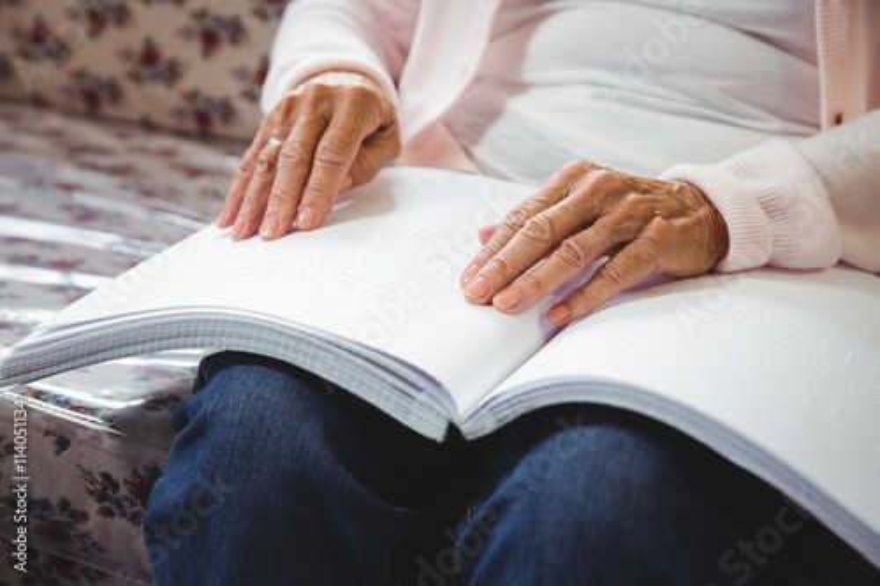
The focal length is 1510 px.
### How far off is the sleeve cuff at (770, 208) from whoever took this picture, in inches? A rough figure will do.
33 in

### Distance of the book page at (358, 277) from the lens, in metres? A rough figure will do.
0.81 m

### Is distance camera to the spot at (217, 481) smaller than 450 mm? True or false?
false

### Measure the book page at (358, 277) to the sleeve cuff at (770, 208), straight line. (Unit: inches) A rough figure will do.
9 in

